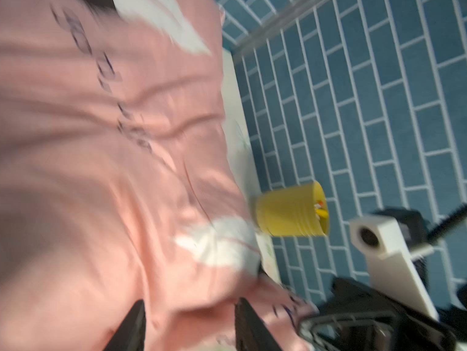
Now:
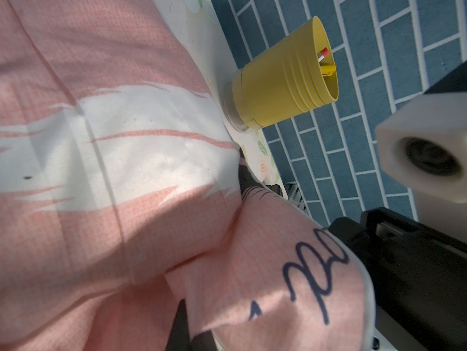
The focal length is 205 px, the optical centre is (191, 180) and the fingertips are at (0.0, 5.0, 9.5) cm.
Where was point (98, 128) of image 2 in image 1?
[217, 234]
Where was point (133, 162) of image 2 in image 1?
[225, 250]
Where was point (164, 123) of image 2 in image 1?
[235, 235]
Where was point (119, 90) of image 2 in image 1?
[222, 217]
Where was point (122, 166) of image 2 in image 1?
[221, 251]
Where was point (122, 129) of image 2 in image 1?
[223, 235]
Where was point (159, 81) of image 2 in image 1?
[234, 213]
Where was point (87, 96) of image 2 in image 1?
[213, 219]
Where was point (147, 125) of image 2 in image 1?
[230, 236]
